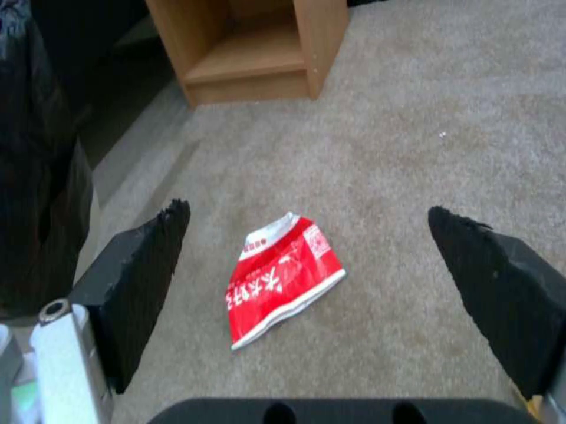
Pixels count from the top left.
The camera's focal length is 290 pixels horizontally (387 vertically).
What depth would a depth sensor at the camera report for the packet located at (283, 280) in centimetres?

Approximately 38.2 cm

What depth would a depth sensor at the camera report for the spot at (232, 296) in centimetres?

Approximately 38.4 cm

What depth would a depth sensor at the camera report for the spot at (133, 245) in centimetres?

Approximately 8.9 cm

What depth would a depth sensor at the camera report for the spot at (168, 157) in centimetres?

Approximately 70.5 cm

